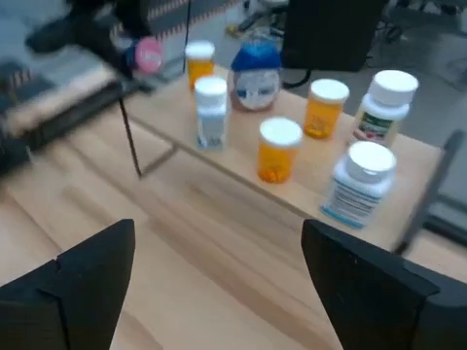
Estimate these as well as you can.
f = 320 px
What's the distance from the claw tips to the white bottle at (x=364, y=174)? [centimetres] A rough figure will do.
22 centimetres
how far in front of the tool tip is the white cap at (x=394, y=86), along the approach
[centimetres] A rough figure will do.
26 centimetres
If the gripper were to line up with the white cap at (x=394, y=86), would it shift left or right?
right
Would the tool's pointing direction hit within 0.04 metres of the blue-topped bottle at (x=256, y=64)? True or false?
false
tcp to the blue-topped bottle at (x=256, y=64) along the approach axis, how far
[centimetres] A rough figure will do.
35 centimetres
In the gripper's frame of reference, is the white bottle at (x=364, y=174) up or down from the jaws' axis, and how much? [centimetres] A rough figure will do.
down: 4 centimetres
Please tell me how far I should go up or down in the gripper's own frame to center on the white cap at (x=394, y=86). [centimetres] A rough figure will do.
up: 3 centimetres
